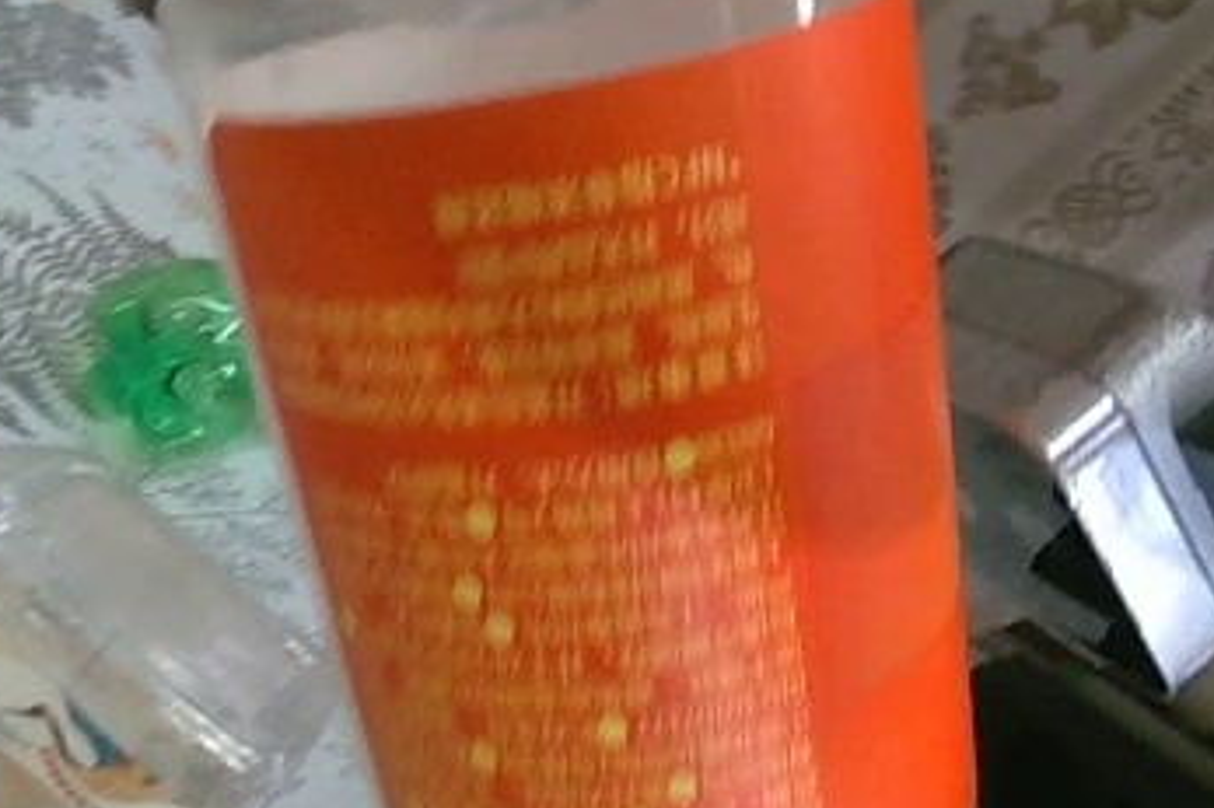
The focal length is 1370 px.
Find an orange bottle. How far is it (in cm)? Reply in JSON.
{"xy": [596, 519], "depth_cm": 9.4}
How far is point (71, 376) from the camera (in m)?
0.44
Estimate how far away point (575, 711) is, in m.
0.10
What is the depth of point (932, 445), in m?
0.10
